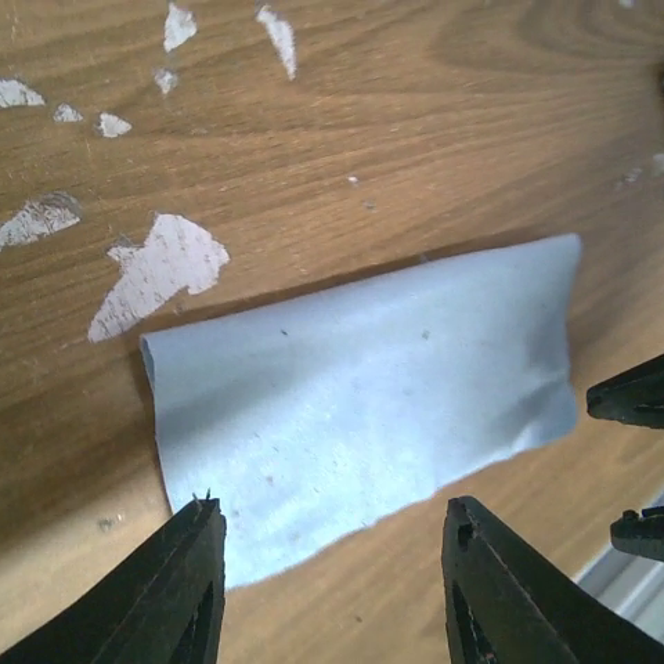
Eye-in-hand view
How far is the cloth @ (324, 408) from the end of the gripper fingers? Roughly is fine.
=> about 5 centimeters
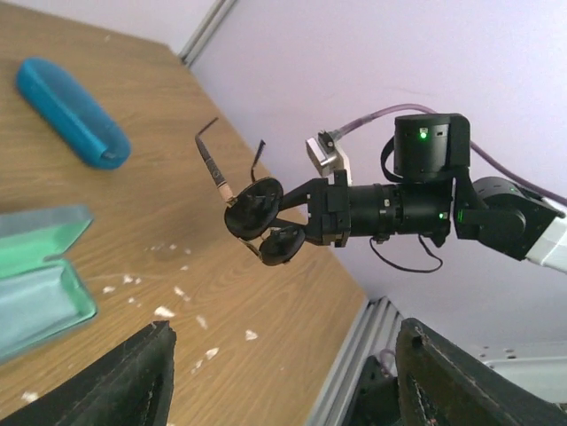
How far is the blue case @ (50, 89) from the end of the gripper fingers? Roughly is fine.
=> about 44 centimeters
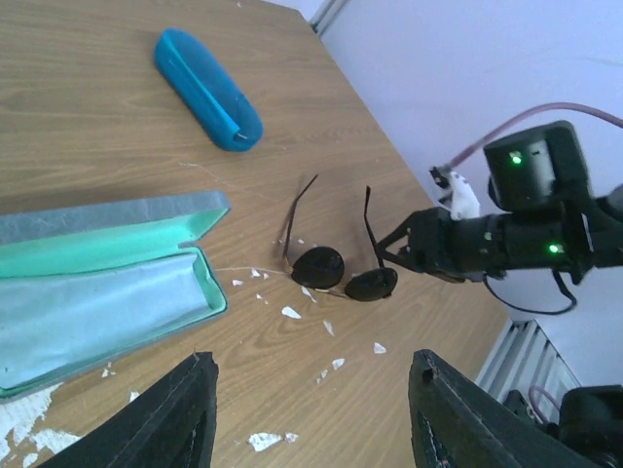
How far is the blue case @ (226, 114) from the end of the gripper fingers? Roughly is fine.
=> about 36 centimeters
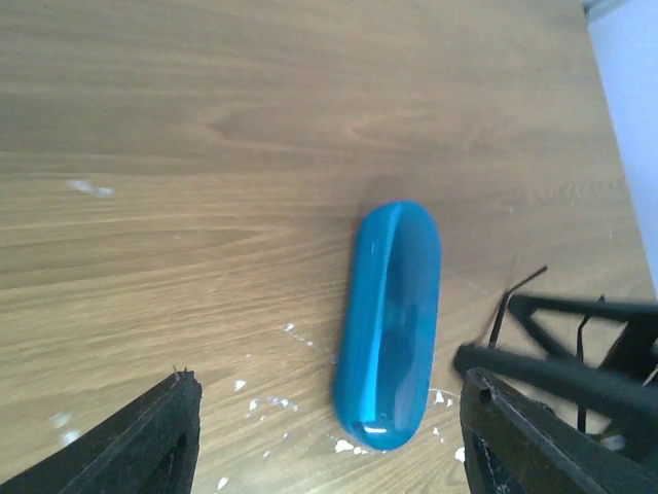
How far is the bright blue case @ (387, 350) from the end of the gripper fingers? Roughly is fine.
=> about 17 centimeters
